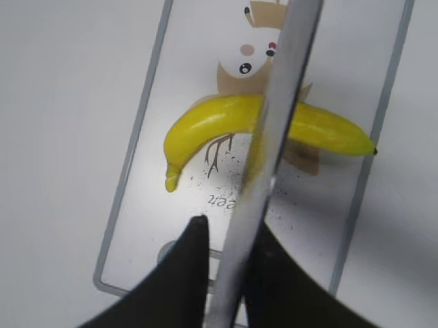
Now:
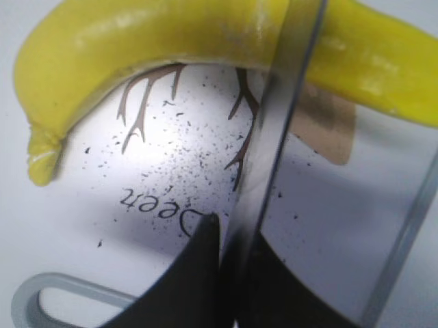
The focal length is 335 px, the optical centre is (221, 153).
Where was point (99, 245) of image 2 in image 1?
hidden
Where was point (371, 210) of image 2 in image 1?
[334, 198]
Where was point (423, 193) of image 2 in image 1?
[362, 188]
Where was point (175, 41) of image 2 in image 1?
[230, 127]
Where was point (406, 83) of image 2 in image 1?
[329, 135]
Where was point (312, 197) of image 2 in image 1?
[302, 193]
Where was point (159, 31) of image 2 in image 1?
[224, 124]
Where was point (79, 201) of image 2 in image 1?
[188, 202]
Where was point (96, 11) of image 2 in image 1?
[200, 120]
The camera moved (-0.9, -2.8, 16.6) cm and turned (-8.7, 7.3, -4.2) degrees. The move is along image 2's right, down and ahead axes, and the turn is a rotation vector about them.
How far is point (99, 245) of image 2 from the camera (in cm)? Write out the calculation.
Same point in image 1: hidden, so can't triangulate
Estimated depth: about 16.2 cm
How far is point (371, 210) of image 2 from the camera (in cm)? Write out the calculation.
Same point in image 1: (334, 198)
Lens distortion: small
With the camera's turn undone = (334, 198) rotated by (8.7, -7.3, 4.2) degrees = (286, 152)
Parallax in x = 286 - 371 = -85 px
Pixels from centre = 286 - 221 = 65 px
Depth = (focal length * move right - pixels from centre * move ahead) / parallax = (335 * (-0.9) - 65 * 16.6) / (-85) = (-301.5 - 1079) / (-85) = -1380.5 / (-85) = 16.2 cm
